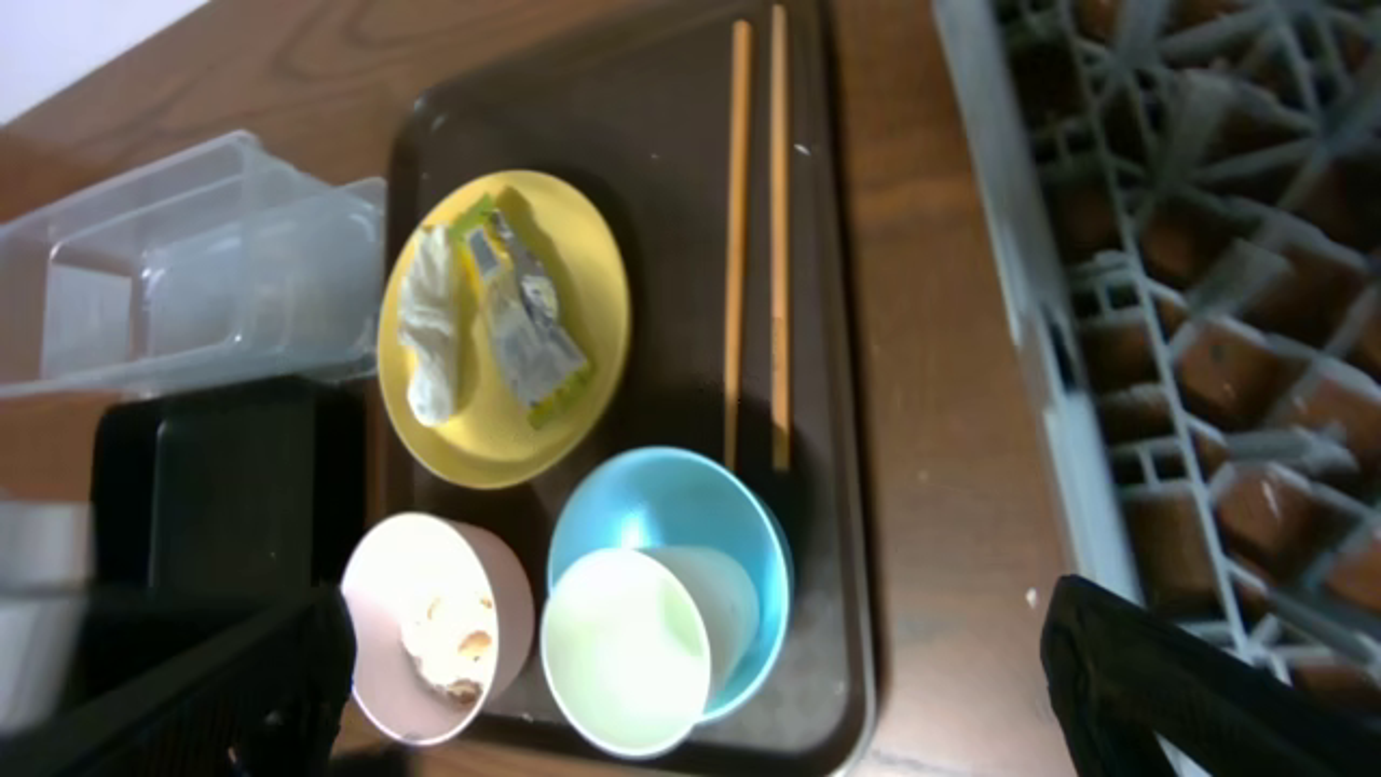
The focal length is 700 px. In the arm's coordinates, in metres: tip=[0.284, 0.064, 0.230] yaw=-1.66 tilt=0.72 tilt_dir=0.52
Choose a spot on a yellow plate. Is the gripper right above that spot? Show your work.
Yellow plate: at (486, 452)
Where the gripper would land: (932, 537)
Offset right in the picture ≈ -0.251 m
Offset up in the picture ≈ 0.040 m
Picture right, in the arm's axes = (cos(yaw), sin(yaw)) = (cos(-1.66), sin(-1.66)) = (-0.089, -0.996)
Picture up, in the arm's axes = (-sin(yaw), cos(yaw)) = (0.996, -0.089)
Move = offset right × picture right + offset up × picture up = -0.251 × (-0.089, -0.996) + 0.040 × (0.996, -0.089) = (0.062, 0.246) m
New position = tip + move = (0.284, 0.064) + (0.062, 0.246) = (0.346, 0.310) m
Distance to move = √(0.062² + 0.246²) = 0.254 m
Lined up (within 0.02 m)? 0.254 ≥ 0.02, so no
